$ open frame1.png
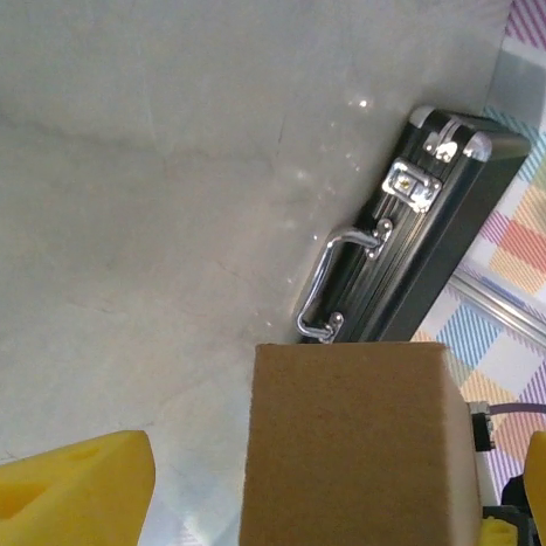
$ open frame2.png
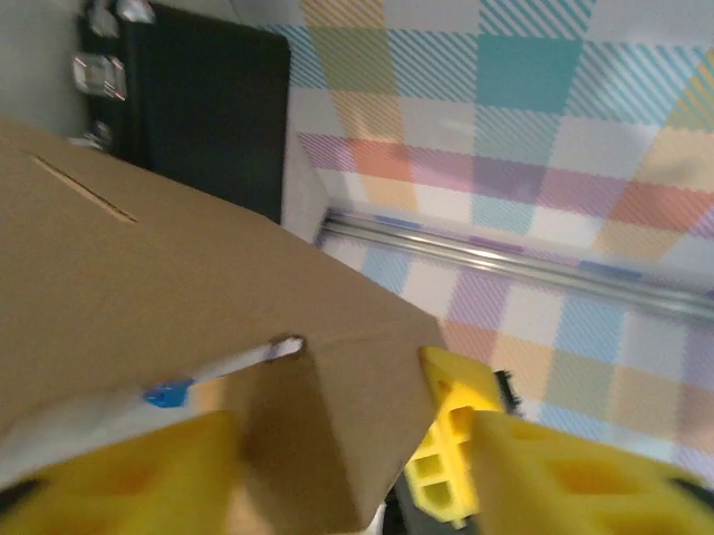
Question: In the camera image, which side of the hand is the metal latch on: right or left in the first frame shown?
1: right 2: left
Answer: 1: right

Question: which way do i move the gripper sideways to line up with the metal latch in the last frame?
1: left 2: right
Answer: 1: left

